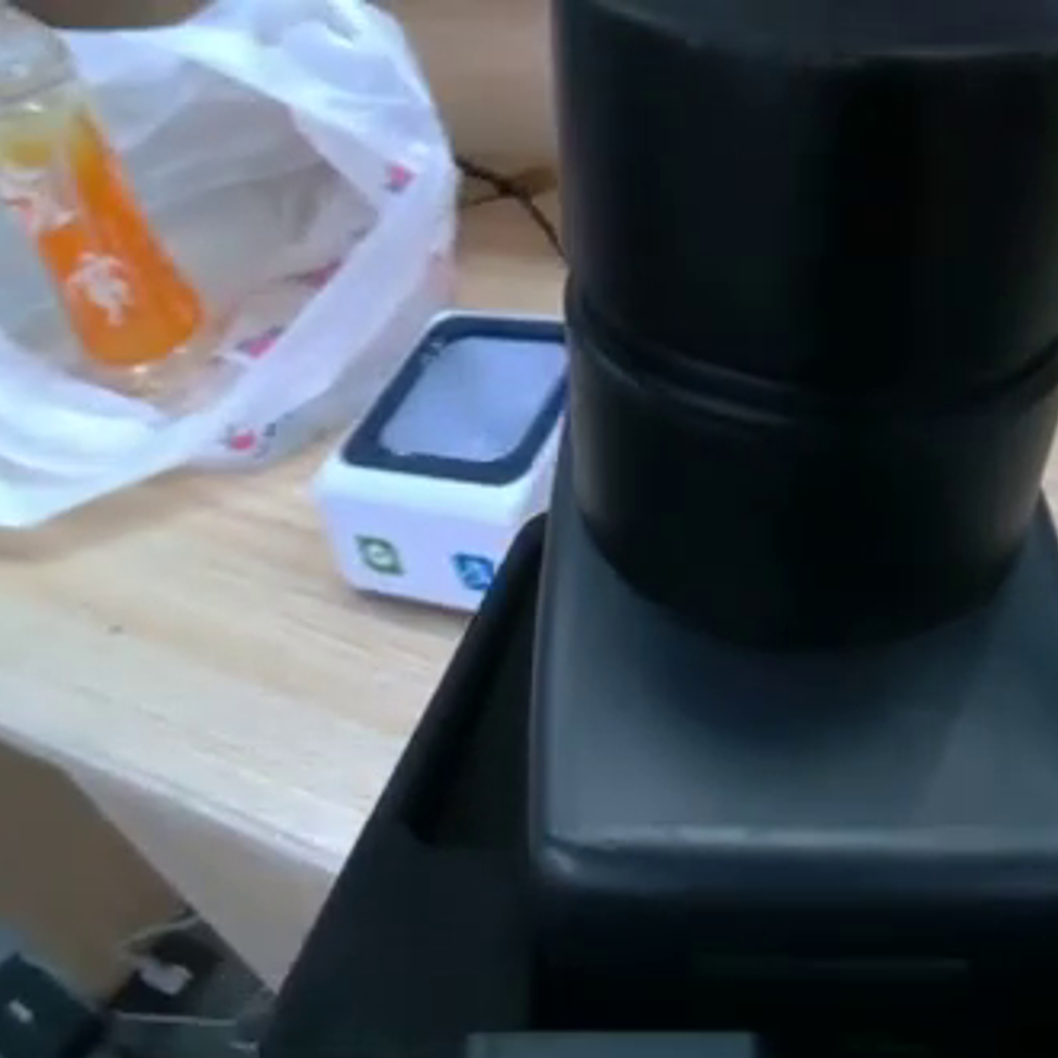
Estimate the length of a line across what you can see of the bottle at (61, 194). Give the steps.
True span ≈ 5.8 cm
Opposite edges: (18, 221), (117, 161)
Span in the image = √((117 − 18)² + (221 − 161)²) = 116 px
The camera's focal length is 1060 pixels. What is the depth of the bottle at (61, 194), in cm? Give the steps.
Depth = focal length × true span / span in the image = 1060 × 5.8 / 116 = 53.0 cm
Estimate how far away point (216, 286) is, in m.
0.649
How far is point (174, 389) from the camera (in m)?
0.592
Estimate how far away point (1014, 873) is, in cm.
6.8
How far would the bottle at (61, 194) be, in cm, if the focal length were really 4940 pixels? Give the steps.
Depth = focal length × true span / span in the image = 4940 × 5.8 / 116 = 247.0 cm
